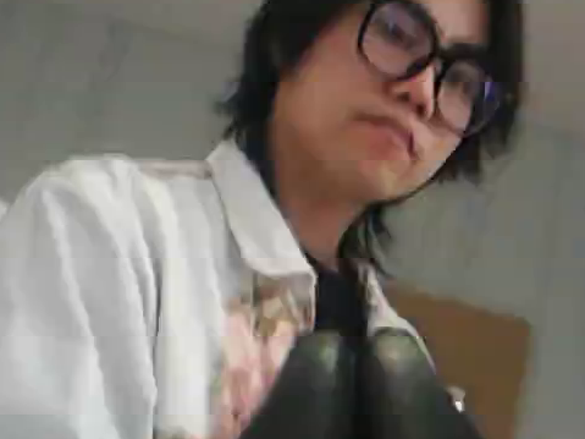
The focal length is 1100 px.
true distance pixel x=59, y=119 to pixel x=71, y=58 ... 26 cm
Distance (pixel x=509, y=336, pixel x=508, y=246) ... 31 cm
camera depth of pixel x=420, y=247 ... 382 cm
